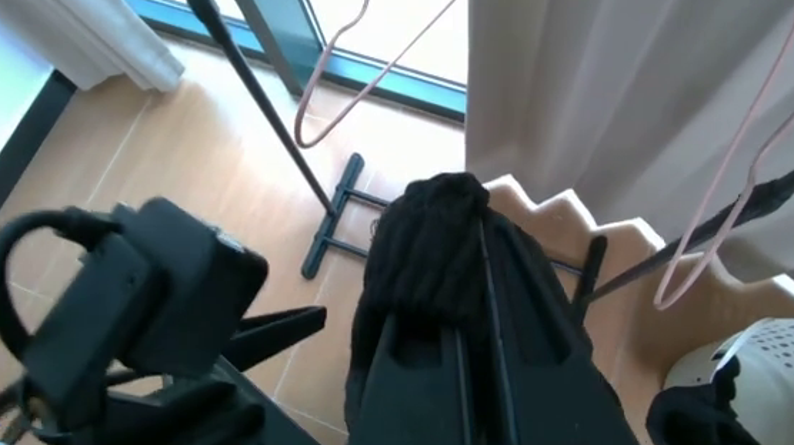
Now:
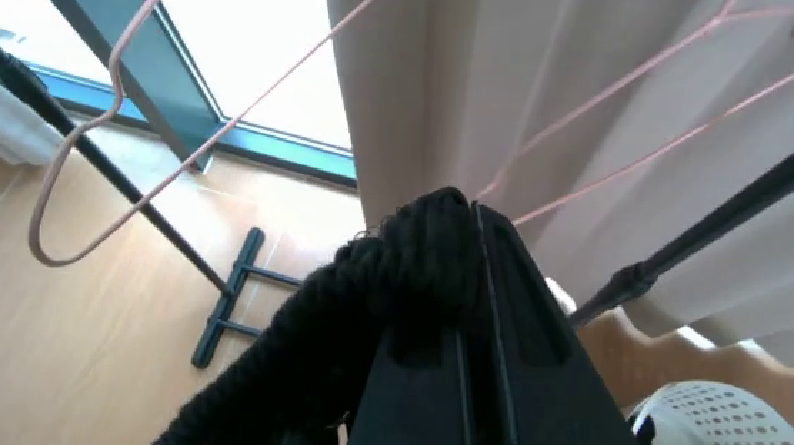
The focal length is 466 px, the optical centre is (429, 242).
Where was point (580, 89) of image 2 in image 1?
[718, 9]
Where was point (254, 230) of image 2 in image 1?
[355, 156]
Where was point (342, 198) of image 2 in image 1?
[439, 129]
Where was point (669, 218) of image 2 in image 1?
[791, 152]
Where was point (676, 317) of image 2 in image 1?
[776, 263]
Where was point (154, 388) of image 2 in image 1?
[269, 294]
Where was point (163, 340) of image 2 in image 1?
[275, 252]
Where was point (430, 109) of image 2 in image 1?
[551, 32]
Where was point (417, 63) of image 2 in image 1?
out of view
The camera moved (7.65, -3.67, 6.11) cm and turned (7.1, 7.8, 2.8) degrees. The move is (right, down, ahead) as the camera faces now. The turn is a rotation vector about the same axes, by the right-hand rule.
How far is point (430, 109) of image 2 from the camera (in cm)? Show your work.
In image 1: (551, 32)
Lens distortion: small
Without the rotation = (551, 32) rotated by (-7.1, -7.8, -2.8) degrees = (473, 98)
Shift in x = 473 - 430 = 43 px
Pixels from centre = 473 - 429 = 44 px
Depth = (focal length · move right - pixels from centre · move ahead) / shift = (466 · 7.65 - 44 · 6.11) / 43 = (3564.9 - 268.84) / 43 = 3296.06 / 43 = 76.7 cm
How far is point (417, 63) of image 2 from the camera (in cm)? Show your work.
In image 1: out of view, so can't triangulate
Depth ≈ 68.2 cm
